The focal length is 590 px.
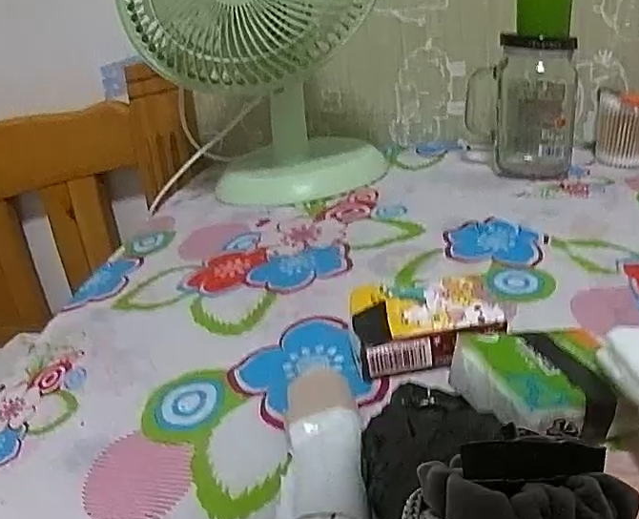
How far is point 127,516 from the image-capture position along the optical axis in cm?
22.4

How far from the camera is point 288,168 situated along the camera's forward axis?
22.24 inches

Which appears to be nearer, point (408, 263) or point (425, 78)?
point (408, 263)

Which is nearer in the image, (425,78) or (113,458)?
(113,458)

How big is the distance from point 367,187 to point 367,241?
129 mm

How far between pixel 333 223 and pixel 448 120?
10.49 inches

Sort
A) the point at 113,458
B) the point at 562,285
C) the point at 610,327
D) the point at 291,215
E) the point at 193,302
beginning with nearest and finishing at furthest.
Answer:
1. the point at 113,458
2. the point at 610,327
3. the point at 562,285
4. the point at 193,302
5. the point at 291,215

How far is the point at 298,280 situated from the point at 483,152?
0.337 meters

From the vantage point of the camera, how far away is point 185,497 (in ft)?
0.750

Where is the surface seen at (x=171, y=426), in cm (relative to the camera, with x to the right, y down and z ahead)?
(-7.5, 7.6, 27.3)

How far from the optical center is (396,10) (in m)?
0.626

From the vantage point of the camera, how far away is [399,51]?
2.118ft

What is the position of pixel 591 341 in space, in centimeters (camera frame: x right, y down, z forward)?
(12.2, 3.5, 24.3)

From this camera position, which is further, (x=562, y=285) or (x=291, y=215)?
(x=291, y=215)

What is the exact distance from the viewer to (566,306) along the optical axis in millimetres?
316

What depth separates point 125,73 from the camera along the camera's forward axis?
0.694 m

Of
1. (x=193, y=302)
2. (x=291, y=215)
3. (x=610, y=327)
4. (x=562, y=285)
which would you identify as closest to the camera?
(x=610, y=327)

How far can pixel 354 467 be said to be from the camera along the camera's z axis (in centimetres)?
20.8

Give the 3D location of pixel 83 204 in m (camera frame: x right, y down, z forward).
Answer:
(-0.318, -0.087, 0.742)

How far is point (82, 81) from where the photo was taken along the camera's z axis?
70.4 cm

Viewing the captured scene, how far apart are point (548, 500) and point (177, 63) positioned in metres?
0.471

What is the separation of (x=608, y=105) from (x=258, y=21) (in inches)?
14.23

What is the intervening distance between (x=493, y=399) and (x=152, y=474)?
153 millimetres
